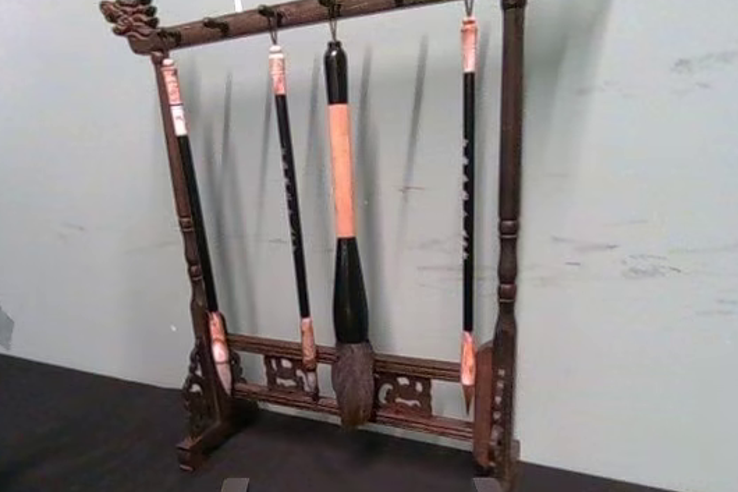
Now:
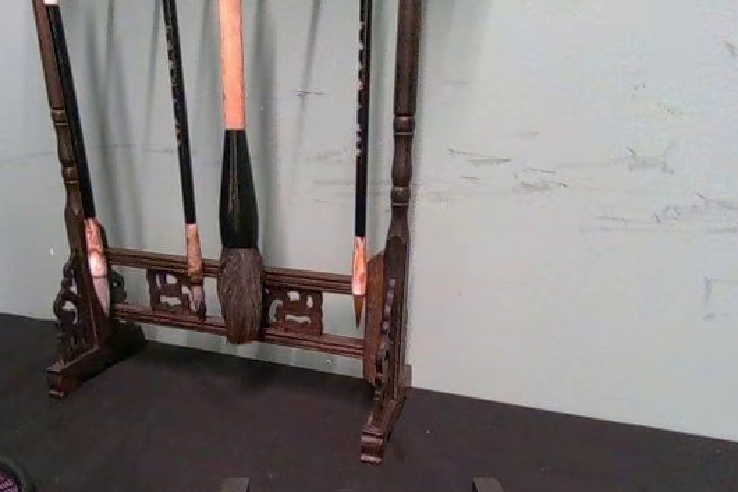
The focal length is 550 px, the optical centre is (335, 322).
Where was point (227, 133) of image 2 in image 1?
[339, 240]
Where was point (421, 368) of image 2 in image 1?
[530, 444]
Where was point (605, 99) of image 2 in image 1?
[718, 187]
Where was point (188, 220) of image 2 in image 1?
[303, 314]
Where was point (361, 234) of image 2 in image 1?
[469, 328]
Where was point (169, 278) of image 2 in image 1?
[284, 362]
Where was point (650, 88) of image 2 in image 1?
out of view
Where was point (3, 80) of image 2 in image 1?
[133, 182]
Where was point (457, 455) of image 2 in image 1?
out of view
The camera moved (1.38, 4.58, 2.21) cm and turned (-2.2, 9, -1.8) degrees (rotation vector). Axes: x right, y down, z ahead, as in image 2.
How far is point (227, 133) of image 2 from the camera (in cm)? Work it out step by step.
In image 1: (339, 240)
Lens distortion: small
Corrected for the turn = (339, 240) rotated by (2.2, -9, 1.8) degrees = (255, 216)
Shift in y = 216 - 133 = 83 px
Pixels from centre = 216 - 322 = -106 px
Depth = (focal length × move down - pixels from centre × move ahead) / shift = (550 × 4.58 - (-106) × 2.21) / 83 = (2519 - (-234.26)) / 83 = 2753.26 / 83 = 33.2 cm
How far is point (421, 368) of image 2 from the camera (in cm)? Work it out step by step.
In image 1: (530, 444)
Lens distortion: small
Corrected for the turn = (530, 444) rotated by (2.2, -9, 1.8) degrees = (433, 422)
Shift in y = 422 - 368 = 54 px
Pixels from centre = 422 - 322 = 100 px
Depth = (focal length × move down - pixels from centre × move ahead) / shift = (550 × 4.58 - 100 × 2.21) / 54 = (2519 - 221) / 54 = 2298 / 54 = 42.6 cm
